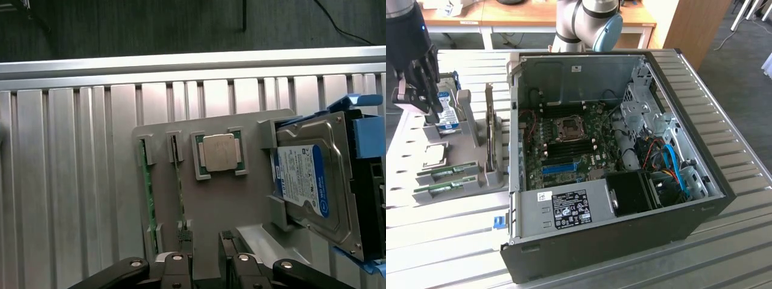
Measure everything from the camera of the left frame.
**Question:** Which is nearer to the camera, would you say: the square silver processor seen at (218, 152) or the surface at (343, 225)?
(A) the square silver processor seen at (218, 152)
(B) the surface at (343, 225)
**Answer:** B

**Question:** Give me the depth of the surface at (322, 30).
(A) 419.1 cm
(B) 122.6 cm
(C) 226.7 cm
**Answer:** B

**Question:** Can you tell how much farther the camera is from the surface at (241, 47) than from the surface at (277, 211)?
(A) 57.3 cm
(B) 35.9 cm
(C) 91.5 cm
**Answer:** C

**Question:** Let me know the depth of the surface at (252, 195).
(A) 30.3 cm
(B) 17.5 cm
**Answer:** A

**Question:** In this image, is the surface at (237, 271) over 6 cm away from the camera?
(A) No
(B) Yes
**Answer:** B

**Question:** In this picture, how far from the camera is the surface at (57, 155)?
(A) 16.2 cm
(B) 30.5 cm
**Answer:** B

**Question:** How far is the surface at (252, 195) from the square silver processor seen at (218, 152)?
(A) 7.1 cm
(B) 14.1 cm
(C) 3.6 cm
(D) 1.8 cm
**Answer:** A

**Question:** Give me the direct distance from the surface at (322, 30) to the surface at (343, 225).
(A) 135.6 cm
(B) 287.1 cm
**Answer:** A

